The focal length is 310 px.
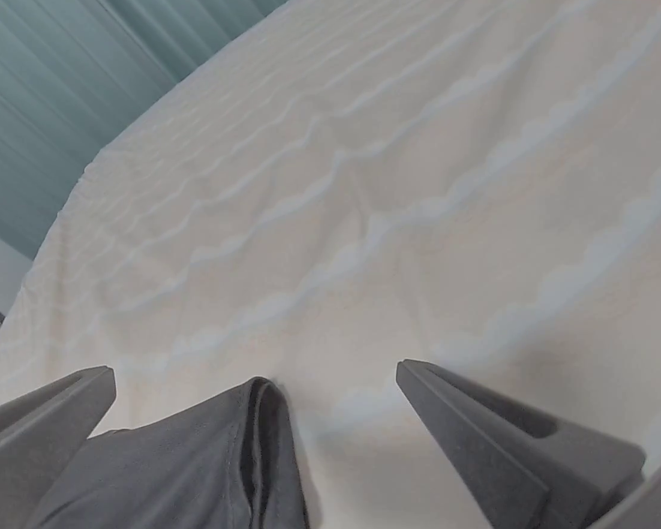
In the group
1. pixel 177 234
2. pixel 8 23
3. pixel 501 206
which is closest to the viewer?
pixel 501 206

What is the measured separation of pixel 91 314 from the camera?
286 mm

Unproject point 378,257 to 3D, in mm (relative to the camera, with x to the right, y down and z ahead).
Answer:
(27, -4, 178)

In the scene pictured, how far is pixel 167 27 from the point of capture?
984 millimetres

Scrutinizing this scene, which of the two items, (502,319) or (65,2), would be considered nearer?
(502,319)

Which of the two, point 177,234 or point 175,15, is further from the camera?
point 175,15

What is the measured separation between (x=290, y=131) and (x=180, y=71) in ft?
4.258

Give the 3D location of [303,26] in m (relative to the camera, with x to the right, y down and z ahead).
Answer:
(-0.031, -0.478, 0.524)

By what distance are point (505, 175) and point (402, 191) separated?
62 mm

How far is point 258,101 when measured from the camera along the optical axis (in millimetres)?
393

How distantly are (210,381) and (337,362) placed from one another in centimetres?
8.3

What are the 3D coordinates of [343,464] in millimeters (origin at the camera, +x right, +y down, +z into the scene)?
(10, 88, 130)

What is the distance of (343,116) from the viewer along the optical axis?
268mm

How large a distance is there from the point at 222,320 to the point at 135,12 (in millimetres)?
1485

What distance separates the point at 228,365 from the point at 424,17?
414 mm

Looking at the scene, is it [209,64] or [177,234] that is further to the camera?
[209,64]

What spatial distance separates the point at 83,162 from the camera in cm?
128.6

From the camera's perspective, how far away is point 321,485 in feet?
0.420

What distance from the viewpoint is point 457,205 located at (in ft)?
0.564

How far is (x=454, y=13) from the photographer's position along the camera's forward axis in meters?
0.282

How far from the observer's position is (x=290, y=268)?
0.202 metres

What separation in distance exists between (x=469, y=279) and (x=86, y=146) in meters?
1.827

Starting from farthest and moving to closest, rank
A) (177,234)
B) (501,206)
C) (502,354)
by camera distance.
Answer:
(177,234), (501,206), (502,354)
